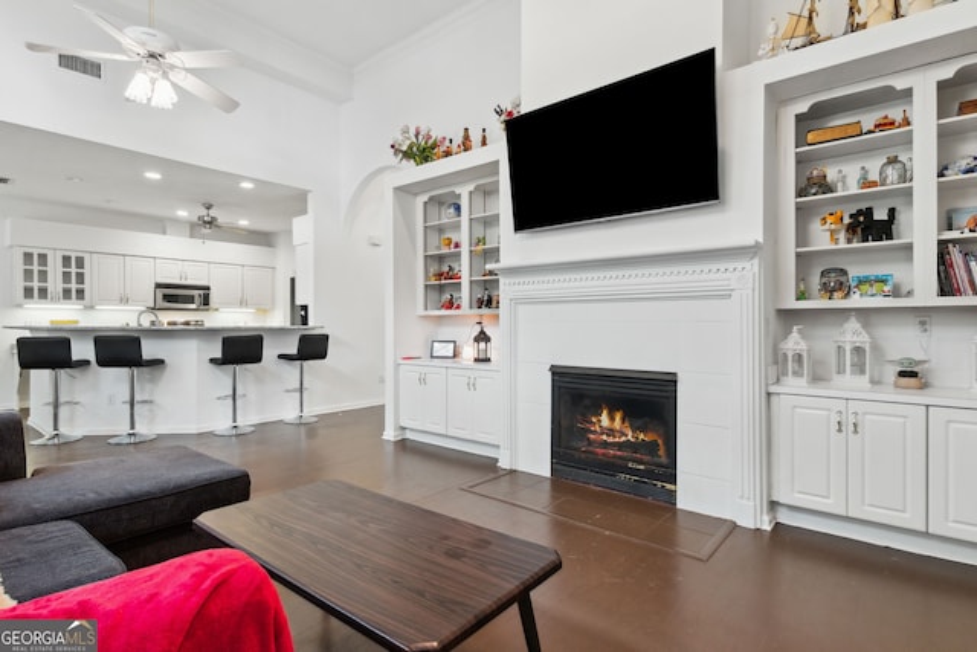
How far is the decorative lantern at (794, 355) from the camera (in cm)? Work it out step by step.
Edges: (794, 325), (795, 384)
True size ≈ 36.4 cm
Size in the image = √((795 − 794)² + (384 − 325)²) = 59 px
Focal length ≈ 490 px
Depth = focal length × true size / size in the image = 490 × 36.4 / 59 = 302.3 cm
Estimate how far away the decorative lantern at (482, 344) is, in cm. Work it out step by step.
Edges: (481, 321), (481, 362)
True size ≈ 40.7 cm
Size in the image = 362 − 321 = 41 px
Depth = focal length × true size / size in the image = 490 × 40.7 / 41 = 486.4 cm
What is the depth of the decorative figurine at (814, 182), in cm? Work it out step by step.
Edges: (798, 189), (835, 189)
True size ≈ 23.2 cm
Size in the image = 835 − 798 = 37 px
Depth = focal length × true size / size in the image = 490 × 23.2 / 37 = 307.2 cm
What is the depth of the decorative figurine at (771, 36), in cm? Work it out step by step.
Edges: (776, 18), (761, 59)
True size ≈ 27.2 cm
Size in the image = √((776 − 761)² + (59 − 18)²) = 44 px
Depth = focal length × true size / size in the image = 490 × 27.2 / 44 = 302.9 cm
